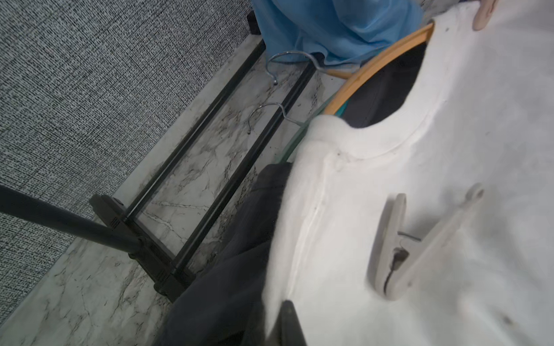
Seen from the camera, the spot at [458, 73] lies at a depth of 0.165 m.
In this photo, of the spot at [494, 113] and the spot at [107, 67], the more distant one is the spot at [107, 67].
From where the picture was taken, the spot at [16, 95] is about 0.362 m away.
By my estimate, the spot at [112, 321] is 0.309 m from the camera.
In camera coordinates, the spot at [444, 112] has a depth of 0.162 m.
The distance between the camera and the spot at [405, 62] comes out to 0.160 m.
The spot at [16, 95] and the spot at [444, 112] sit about 0.592 m from each other.
